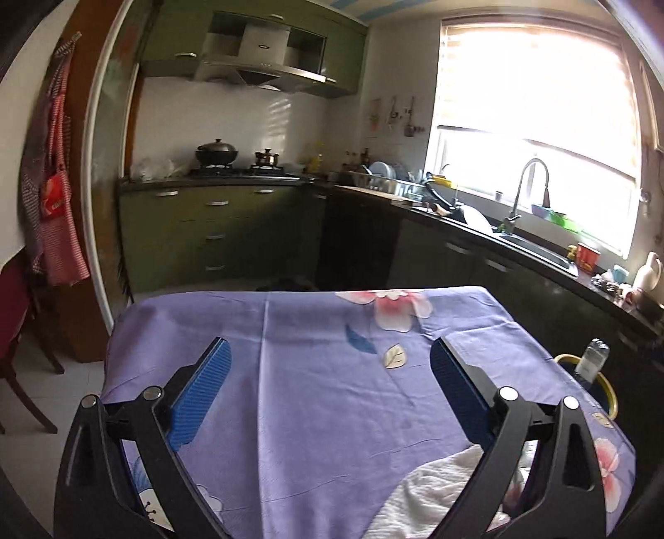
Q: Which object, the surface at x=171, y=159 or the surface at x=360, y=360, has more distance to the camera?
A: the surface at x=171, y=159
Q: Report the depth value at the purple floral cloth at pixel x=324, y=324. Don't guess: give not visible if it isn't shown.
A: 34.6 cm
